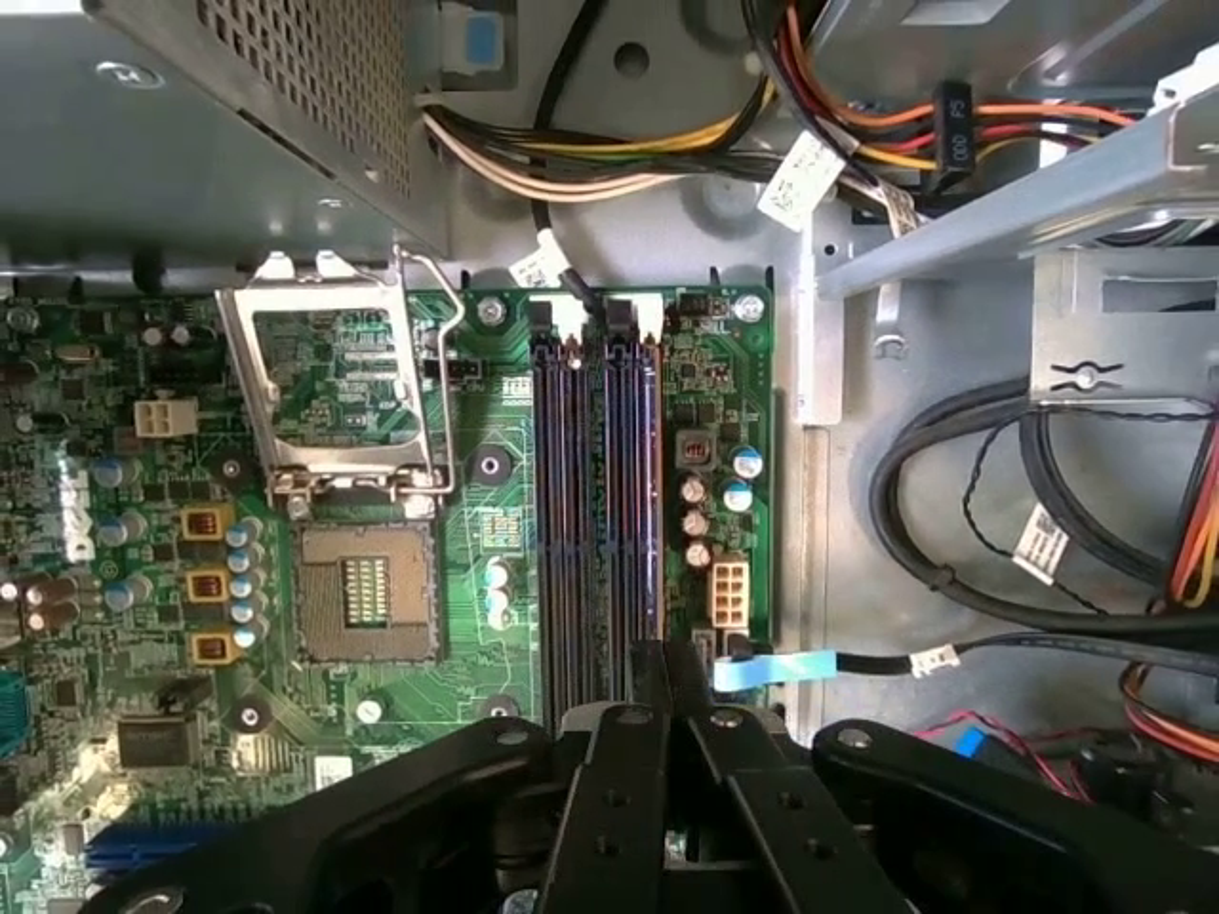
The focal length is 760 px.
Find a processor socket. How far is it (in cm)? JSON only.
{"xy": [364, 593], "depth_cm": 22.0}
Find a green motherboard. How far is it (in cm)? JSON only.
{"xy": [115, 574], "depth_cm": 22.0}
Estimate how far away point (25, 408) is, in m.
0.213
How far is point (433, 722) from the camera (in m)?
0.227
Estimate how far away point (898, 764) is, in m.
0.103
